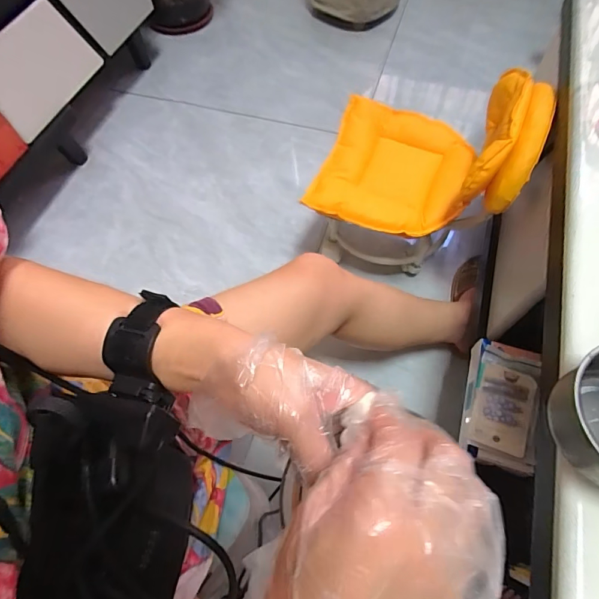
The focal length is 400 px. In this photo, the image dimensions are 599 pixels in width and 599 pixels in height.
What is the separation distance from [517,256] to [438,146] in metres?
0.276

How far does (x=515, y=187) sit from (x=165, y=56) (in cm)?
125.6

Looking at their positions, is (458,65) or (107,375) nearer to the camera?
(107,375)

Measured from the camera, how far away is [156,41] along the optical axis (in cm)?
141.0

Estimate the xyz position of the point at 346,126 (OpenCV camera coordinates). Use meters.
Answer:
(0.095, -0.349, 0.808)

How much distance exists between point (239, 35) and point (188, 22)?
170 millimetres

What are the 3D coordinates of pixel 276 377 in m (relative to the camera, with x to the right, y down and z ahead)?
(-0.013, 0.046, 0.231)

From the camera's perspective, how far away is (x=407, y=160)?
79.4cm

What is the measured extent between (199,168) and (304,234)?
0.370 m

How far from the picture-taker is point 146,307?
275mm

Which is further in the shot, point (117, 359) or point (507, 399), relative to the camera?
point (507, 399)

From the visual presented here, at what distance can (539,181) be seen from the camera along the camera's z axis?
0.644m

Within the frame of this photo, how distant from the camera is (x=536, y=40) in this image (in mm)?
1301

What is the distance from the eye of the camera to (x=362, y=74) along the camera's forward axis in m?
1.211

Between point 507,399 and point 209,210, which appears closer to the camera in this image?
point 507,399

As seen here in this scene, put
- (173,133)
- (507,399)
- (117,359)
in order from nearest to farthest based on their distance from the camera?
(117,359) → (507,399) → (173,133)

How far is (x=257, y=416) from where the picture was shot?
22.7 cm

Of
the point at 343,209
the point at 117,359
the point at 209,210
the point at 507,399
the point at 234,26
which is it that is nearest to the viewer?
the point at 117,359

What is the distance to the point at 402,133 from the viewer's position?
2.658 feet

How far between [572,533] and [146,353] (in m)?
0.340

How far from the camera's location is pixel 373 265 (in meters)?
0.866

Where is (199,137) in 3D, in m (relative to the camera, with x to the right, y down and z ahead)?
(-0.286, -0.466, 1.155)

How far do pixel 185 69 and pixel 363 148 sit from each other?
0.836 m
